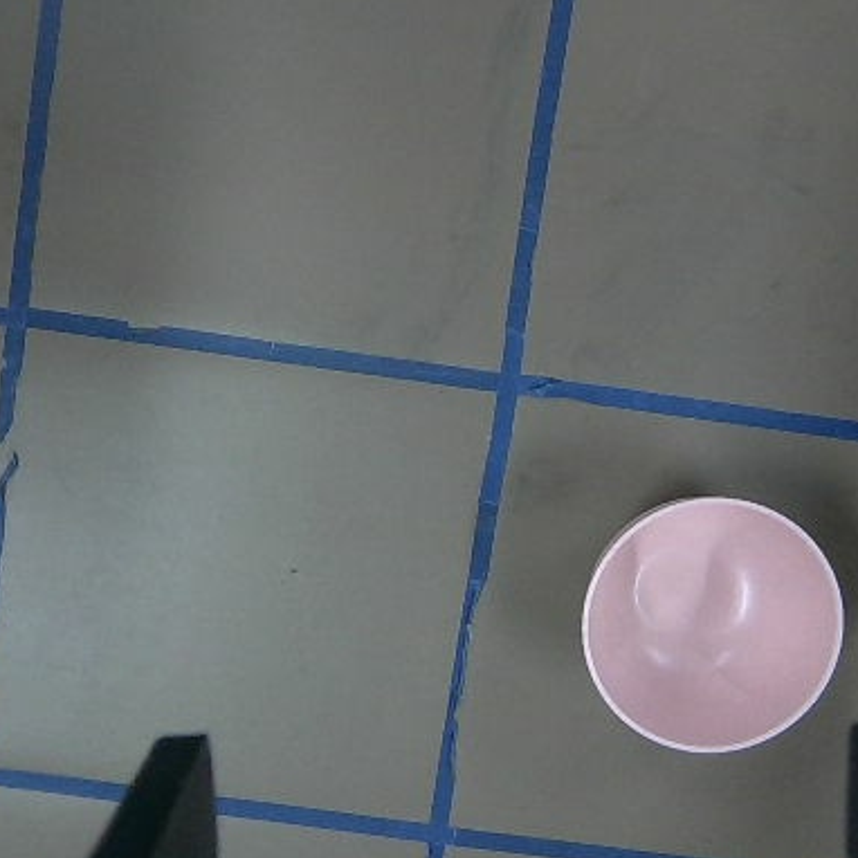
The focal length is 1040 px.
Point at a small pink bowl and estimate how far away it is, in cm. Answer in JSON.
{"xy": [715, 600], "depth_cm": 52.8}
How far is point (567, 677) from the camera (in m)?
0.54
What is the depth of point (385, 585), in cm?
53.0
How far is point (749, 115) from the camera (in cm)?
50.3
